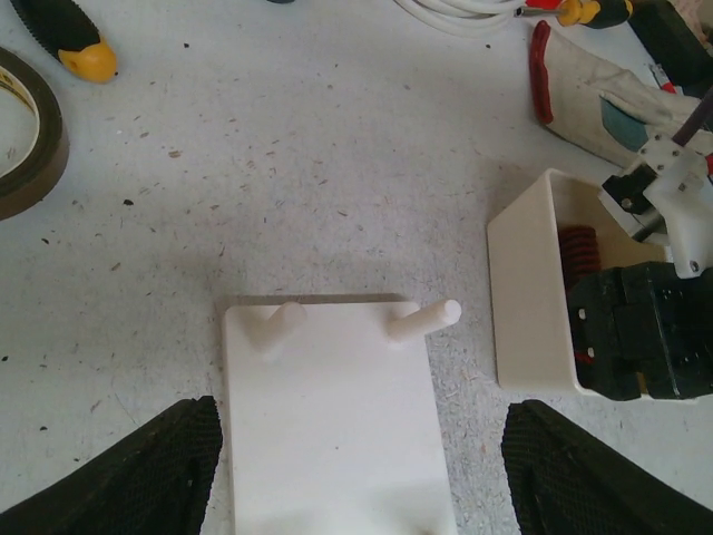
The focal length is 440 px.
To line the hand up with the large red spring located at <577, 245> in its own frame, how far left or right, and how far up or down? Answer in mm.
Right by 159 mm and down by 51 mm
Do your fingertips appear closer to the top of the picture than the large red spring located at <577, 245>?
No
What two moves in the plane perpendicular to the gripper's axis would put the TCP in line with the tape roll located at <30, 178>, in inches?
Left by 6.4 in and up by 0.9 in
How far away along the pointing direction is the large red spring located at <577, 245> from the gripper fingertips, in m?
Around 0.234 m
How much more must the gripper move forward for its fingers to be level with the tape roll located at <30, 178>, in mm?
Around 133 mm
